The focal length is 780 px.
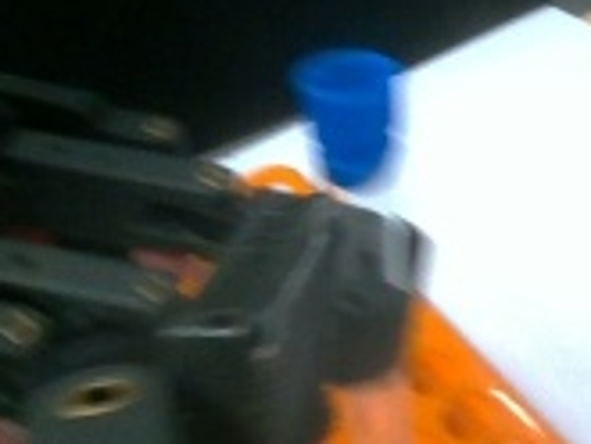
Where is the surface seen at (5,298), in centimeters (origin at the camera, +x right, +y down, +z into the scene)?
(-4.7, 1.3, 14.3)

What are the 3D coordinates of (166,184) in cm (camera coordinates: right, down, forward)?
(-2.6, -0.8, 17.1)

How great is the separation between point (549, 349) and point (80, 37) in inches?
31.84

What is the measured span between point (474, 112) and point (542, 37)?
0.09 meters

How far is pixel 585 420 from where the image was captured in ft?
0.94

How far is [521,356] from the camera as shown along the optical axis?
0.32 meters

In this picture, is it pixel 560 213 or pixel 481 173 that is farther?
pixel 481 173

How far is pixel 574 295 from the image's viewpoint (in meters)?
0.33

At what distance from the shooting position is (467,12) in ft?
4.35

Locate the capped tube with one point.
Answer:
(381,435)

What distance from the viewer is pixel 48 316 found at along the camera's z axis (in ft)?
0.46

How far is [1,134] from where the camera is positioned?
18.0cm

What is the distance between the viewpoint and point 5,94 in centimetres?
18.7

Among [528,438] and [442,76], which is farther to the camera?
[442,76]

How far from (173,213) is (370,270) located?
50 mm

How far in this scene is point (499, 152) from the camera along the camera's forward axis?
0.42 meters

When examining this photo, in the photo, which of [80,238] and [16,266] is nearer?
[16,266]

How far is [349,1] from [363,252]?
1095 mm
